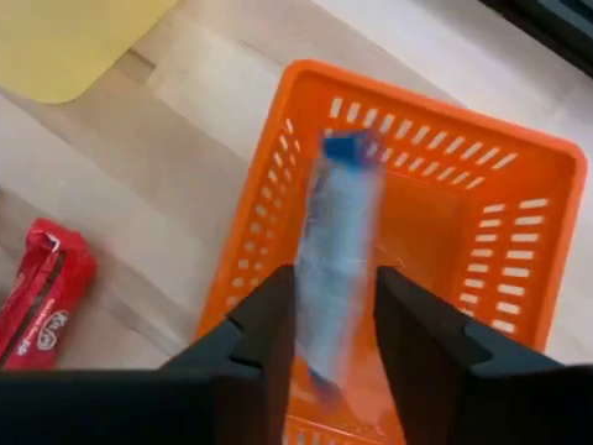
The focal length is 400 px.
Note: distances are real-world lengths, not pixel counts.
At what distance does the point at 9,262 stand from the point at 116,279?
0.051 metres

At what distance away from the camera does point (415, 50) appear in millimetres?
202

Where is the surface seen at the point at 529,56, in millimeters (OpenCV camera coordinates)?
(120, -85, 202)

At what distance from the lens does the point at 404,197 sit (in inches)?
7.55

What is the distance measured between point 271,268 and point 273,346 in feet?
0.388

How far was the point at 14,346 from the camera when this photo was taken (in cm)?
16.4

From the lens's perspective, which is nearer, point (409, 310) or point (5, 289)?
point (409, 310)

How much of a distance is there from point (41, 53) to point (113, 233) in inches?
3.14

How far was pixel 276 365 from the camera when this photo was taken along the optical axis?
0.067 m

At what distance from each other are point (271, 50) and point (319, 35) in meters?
0.026

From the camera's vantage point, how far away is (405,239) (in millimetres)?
190

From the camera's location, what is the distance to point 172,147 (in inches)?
7.72

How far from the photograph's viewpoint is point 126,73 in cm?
19.9

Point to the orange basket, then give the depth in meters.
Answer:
[470, 235], 0.186 meters

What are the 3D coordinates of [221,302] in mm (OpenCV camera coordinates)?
(-25, 27, 137)

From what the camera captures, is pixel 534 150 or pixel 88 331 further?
pixel 88 331

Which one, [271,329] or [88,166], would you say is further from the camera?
[88,166]

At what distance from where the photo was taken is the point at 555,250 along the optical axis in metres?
0.137

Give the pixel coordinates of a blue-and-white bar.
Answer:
(332,258)
